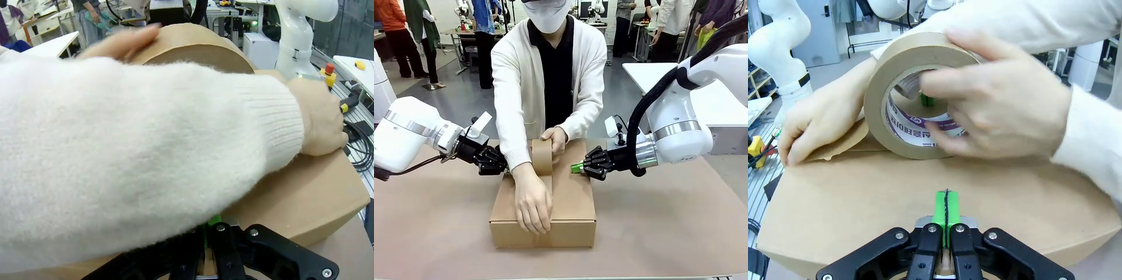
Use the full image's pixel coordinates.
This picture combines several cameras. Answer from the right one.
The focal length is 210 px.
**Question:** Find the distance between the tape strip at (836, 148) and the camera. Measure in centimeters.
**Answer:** 20.8 centimeters.

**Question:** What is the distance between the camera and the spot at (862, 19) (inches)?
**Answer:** 124.4 inches.

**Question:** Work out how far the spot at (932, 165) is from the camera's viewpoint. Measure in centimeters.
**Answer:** 20.2 centimeters.

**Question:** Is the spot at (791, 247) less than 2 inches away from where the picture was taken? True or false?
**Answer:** False.

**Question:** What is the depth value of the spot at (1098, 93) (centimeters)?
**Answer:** 249.6 centimeters.

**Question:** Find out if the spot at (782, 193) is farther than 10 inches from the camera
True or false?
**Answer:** False.

